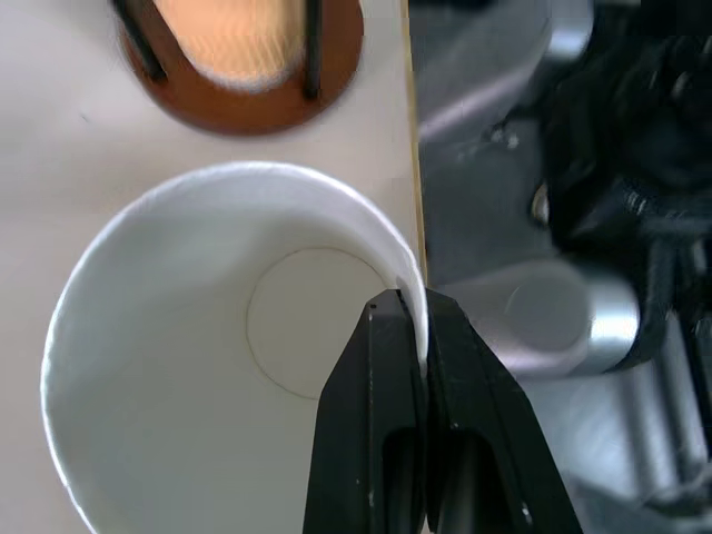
Range to the point at (x=520, y=358)? Reply in plain English.
Answer: The camera is separated from the point at (x=520, y=358) by 320 mm.
Range to the point at (x=477, y=120)? Reply in plain English.
Answer: The camera is separated from the point at (x=477, y=120) by 382 mm.
Range to the point at (x=261, y=387)? Reply in plain English.
Answer: The camera is separated from the point at (x=261, y=387) by 133 mm.
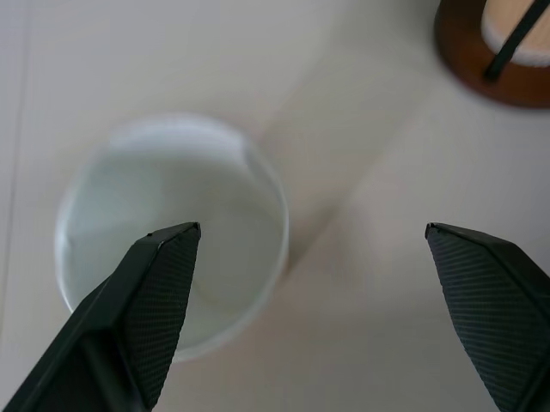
Range to the point at (x=193, y=261)? Reply in plain English.
Answer: The camera is separated from the point at (x=193, y=261) by 98 mm.
Range to the point at (x=438, y=69)? Reply in plain English.
Answer: The camera is separated from the point at (x=438, y=69) by 189 mm.
Range to the point at (x=165, y=355)? Reply in plain English.
Answer: The camera is separated from the point at (x=165, y=355) by 73 mm.
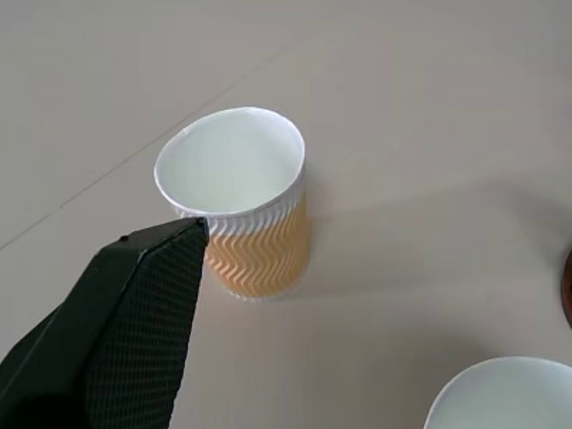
Range to the point at (x=332, y=409)? Reply in plain English.
Answer: The camera is separated from the point at (x=332, y=409) by 275 mm.
Range to the point at (x=396, y=223)? Reply in plain English.
Answer: The camera is separated from the point at (x=396, y=223) by 340 mm.
Range to the point at (x=397, y=127)? Reply in plain English.
Answer: The camera is separated from the point at (x=397, y=127) by 391 mm.
